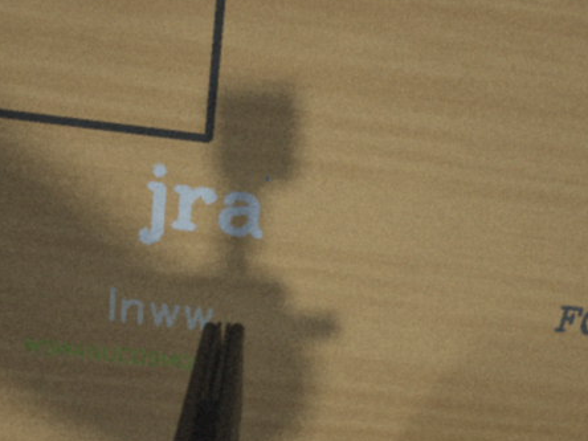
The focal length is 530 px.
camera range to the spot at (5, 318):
223 mm
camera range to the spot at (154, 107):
205 mm
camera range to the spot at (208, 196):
214 mm
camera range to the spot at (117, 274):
220 mm
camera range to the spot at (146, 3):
196 mm
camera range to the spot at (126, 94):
203 mm
